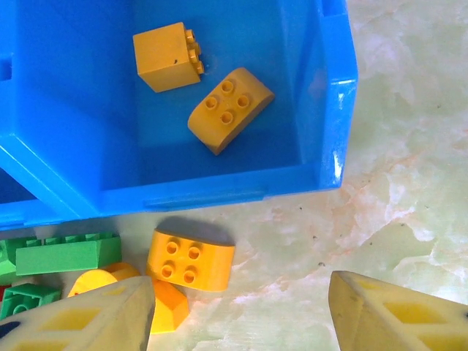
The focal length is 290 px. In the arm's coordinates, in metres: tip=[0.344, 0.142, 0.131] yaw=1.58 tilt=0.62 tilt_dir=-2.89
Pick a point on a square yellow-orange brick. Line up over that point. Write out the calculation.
Square yellow-orange brick: pixel (170, 65)
Going straight down, the gripper lands at: (267, 251)
Offset right in the image: about -0.060 m
Offset up in the image: about 0.132 m
Image right, in the arm's axes = (cos(yaw), sin(yaw)) = (cos(1.58), sin(1.58)) = (-0.009, 1.000)
Image up, in the arm's axes = (-sin(yaw), cos(yaw)) = (-1.000, -0.009)
Move = offset right * image right + offset up * image up = -0.060 * (-0.009, 1.000) + 0.132 * (-1.000, -0.009) = (-0.131, -0.061) m
Target = tip + move = (0.344, 0.142) + (-0.131, -0.061) = (0.213, 0.081) m
Distance to move = sqrt((-0.131)^2 + (-0.061)^2) = 0.145 m
Already lined up (within 0.02 m)? 0.145 >= 0.02, so no
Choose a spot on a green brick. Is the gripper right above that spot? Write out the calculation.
Green brick: pixel (90, 251)
Going straight down, the gripper lands at: (267, 251)
Offset right in the image: about -0.119 m
Offset up in the image: about 0.003 m
Image right, in the arm's axes = (cos(yaw), sin(yaw)) = (cos(1.58), sin(1.58)) = (-0.009, 1.000)
Image up, in the arm's axes = (-sin(yaw), cos(yaw)) = (-1.000, -0.009)
Move = offset right * image right + offset up * image up = -0.119 * (-0.009, 1.000) + 0.003 * (-1.000, -0.009) = (-0.002, -0.119) m
Target = tip + move = (0.344, 0.142) + (-0.002, -0.119) = (0.342, 0.023) m
Distance to move = sqrt((-0.002)^2 + (-0.119)^2) = 0.119 m
Lined up (within 0.02 m)? 0.119 >= 0.02, so no
